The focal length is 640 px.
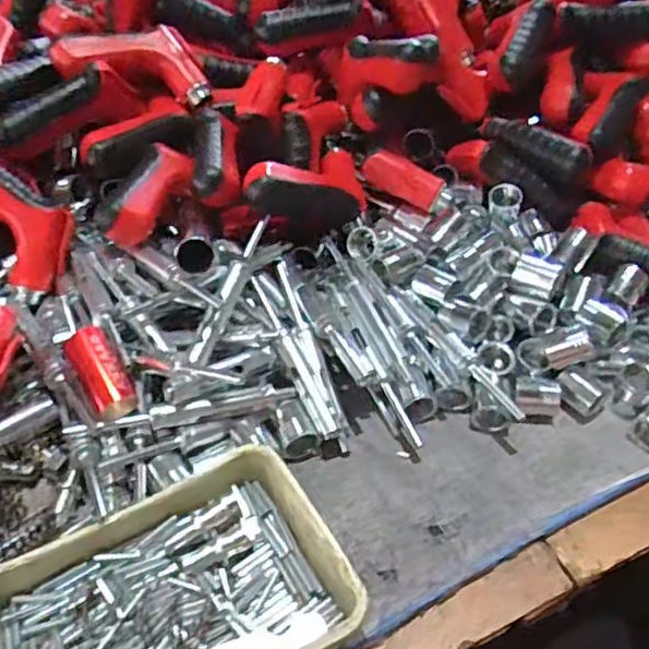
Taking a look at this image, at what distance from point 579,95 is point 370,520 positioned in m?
0.46

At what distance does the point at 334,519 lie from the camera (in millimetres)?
430

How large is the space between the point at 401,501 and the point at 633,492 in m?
0.16

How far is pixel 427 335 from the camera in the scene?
1.673 ft

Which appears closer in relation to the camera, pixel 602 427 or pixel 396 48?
pixel 602 427

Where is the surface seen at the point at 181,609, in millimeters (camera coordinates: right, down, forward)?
(-85, 170, 383)

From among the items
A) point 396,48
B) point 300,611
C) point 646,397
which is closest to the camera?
point 300,611

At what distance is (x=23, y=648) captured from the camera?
37.0 centimetres

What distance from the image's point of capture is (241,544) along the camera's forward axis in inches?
15.64

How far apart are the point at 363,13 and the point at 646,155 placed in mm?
319

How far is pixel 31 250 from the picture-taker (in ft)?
1.68

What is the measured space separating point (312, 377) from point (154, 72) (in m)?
0.33

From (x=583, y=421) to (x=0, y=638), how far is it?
41.9cm

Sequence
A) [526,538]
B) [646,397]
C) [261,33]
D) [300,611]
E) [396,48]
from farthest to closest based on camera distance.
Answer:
[261,33]
[396,48]
[646,397]
[526,538]
[300,611]

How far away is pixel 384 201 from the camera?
23.82 inches

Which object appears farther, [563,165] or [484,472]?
[563,165]

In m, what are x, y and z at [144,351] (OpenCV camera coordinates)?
(-0.134, 0.020, 0.478)

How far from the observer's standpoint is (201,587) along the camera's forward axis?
0.39 m

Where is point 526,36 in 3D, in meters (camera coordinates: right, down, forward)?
(0.192, -0.274, 0.612)

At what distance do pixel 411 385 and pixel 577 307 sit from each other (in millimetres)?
153

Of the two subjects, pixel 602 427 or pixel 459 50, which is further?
pixel 459 50

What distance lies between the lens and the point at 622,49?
0.67m

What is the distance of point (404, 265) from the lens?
0.56m
